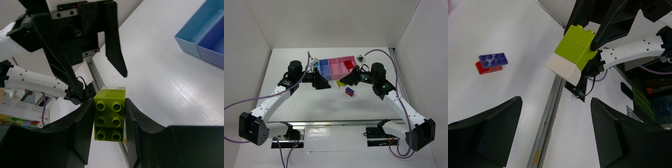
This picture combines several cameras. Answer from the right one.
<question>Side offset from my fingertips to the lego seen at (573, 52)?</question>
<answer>Should be 2.1 centimeters right.</answer>
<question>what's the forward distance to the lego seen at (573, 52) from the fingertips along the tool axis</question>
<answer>About 4.3 centimeters along the axis.</answer>
